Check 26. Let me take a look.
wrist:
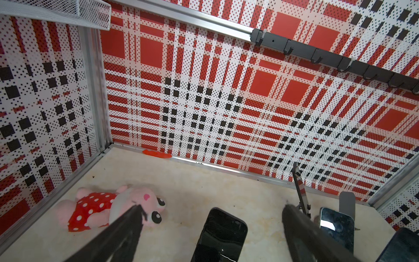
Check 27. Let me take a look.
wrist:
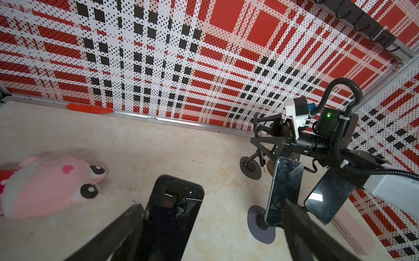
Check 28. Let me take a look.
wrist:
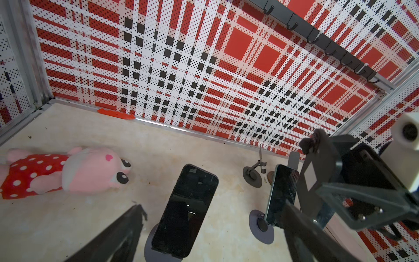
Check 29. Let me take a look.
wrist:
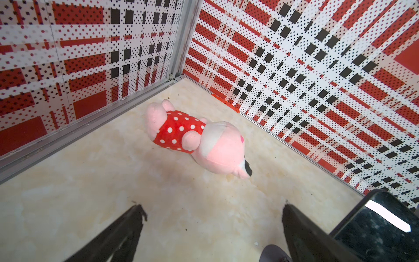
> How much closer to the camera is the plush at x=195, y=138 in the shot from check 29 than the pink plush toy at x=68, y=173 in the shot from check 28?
4.0 cm
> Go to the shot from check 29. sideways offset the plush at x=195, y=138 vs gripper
2.4 cm to the left
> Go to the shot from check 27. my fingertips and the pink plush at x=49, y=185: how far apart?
28.2 cm
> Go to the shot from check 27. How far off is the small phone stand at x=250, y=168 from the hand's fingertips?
43.9 cm
